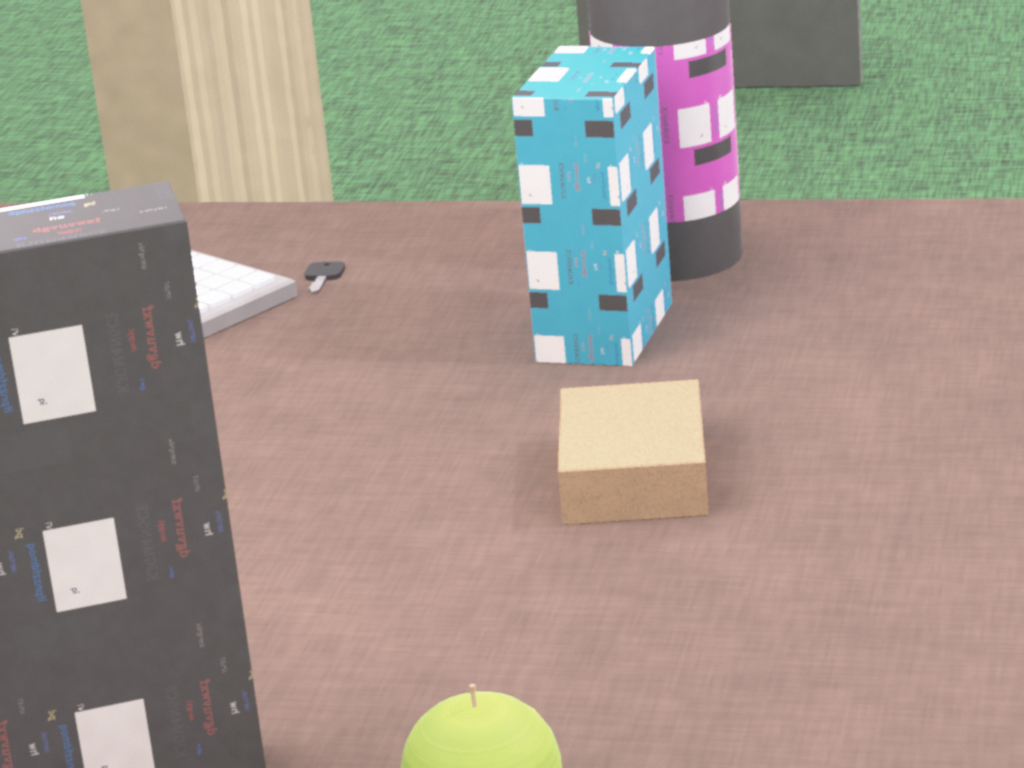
[request] please estimate depth for the box located at [593, 204]
[m]
[reply] About 1.57 m.
[request] Check whether the distance from the camera to the key located at [323, 274] is below 4 m. Yes or no?
[reply] Yes.
[request] How far is the point at [260, 614] from me, looking through this camera (m)?
[reply] About 1.36 m.
[request] Can you tell how much farther the camera is from the point at [793, 68] than from the point at [664, 86] (m)?
[reply] About 3.24 m.
